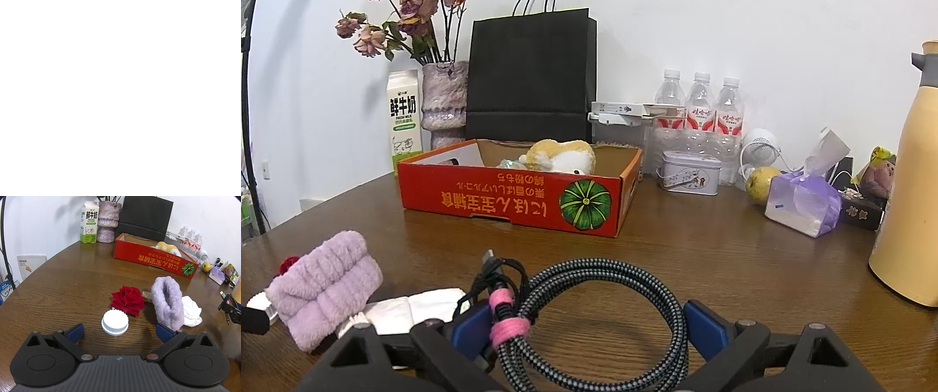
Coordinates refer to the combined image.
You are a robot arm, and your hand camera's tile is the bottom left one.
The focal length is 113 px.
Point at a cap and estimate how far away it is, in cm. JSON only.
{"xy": [114, 324], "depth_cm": 15.2}
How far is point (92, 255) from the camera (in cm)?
38.6
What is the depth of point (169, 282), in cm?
18.0
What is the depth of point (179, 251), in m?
0.515
